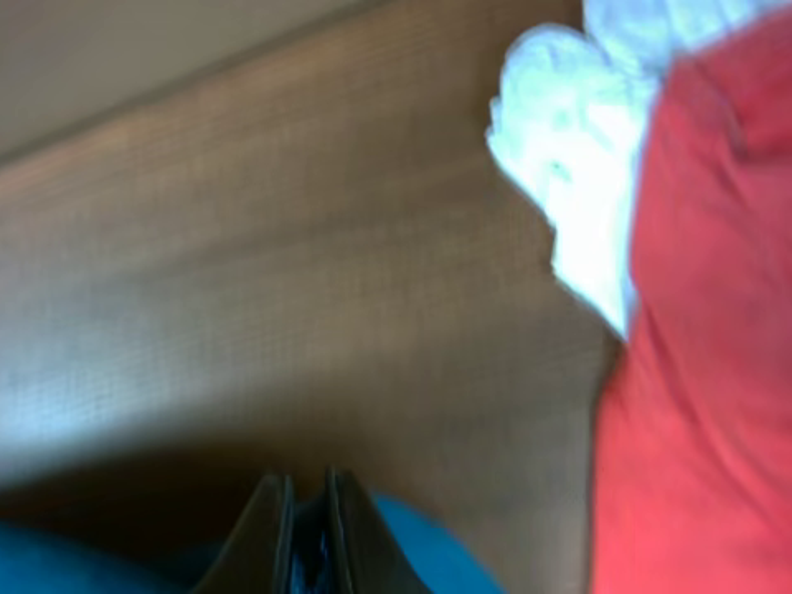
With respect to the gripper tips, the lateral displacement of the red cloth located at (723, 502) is 19.5 cm right.
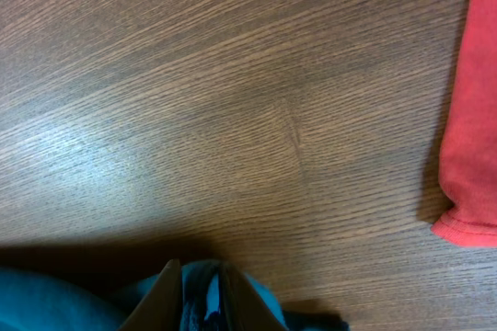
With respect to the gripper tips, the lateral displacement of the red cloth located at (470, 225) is 14.4 cm right.
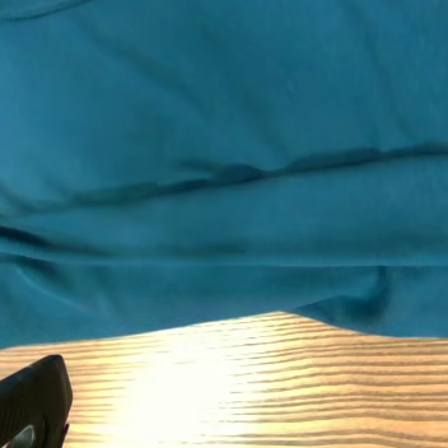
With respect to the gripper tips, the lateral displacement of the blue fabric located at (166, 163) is 8.7 cm left.
